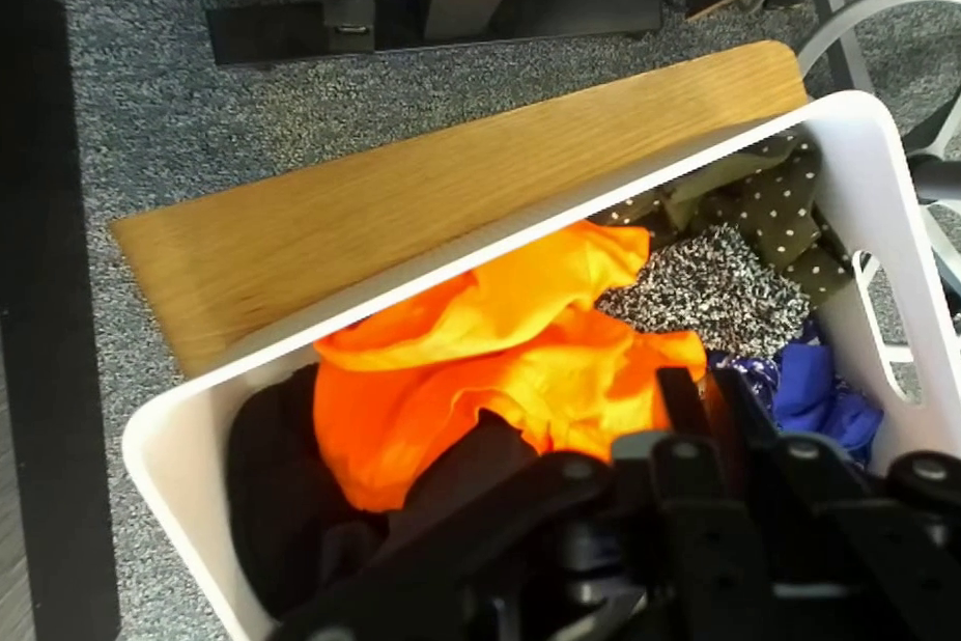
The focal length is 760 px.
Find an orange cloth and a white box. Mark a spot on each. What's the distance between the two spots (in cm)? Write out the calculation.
Orange cloth: pixel (500, 342), depth ≈ 38.9 cm
White box: pixel (176, 430), depth ≈ 35.9 cm
Offset in the image plane ≈ 15.5 cm
Depth offset = 38.9 - 35.9 = 3.0 cm
Total distance = √(offset in the image plane² + depth offset²) = √(15.5² + 3.0²) = 15.8 cm
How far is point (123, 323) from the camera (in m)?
1.114
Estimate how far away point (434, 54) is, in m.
1.132
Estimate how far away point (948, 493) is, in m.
0.115
